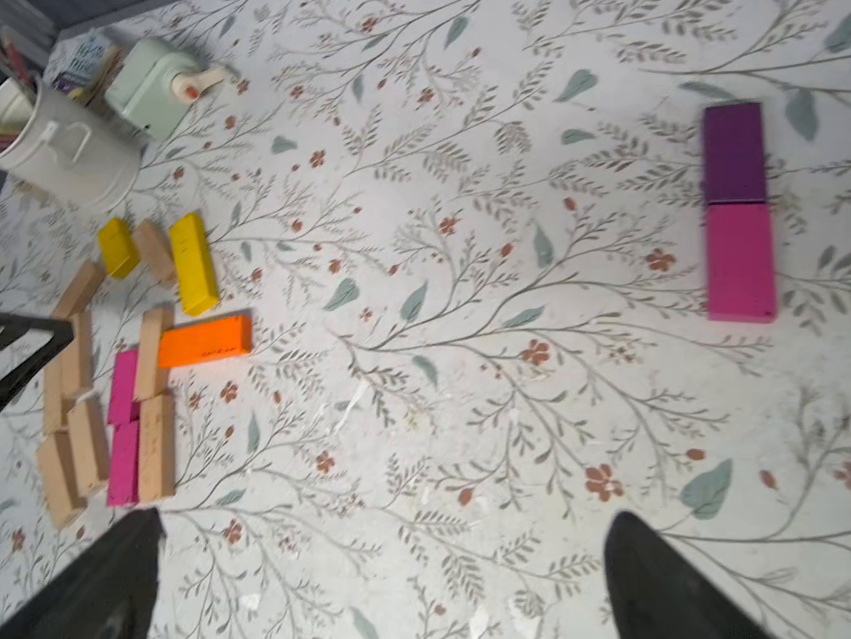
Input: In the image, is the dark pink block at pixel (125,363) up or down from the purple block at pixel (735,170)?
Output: down
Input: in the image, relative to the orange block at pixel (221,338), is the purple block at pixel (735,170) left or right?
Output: right
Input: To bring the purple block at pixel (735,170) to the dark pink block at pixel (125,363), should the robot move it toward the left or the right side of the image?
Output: left
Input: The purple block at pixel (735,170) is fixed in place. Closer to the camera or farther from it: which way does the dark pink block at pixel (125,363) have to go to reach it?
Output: closer
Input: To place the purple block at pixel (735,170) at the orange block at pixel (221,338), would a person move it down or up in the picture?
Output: down
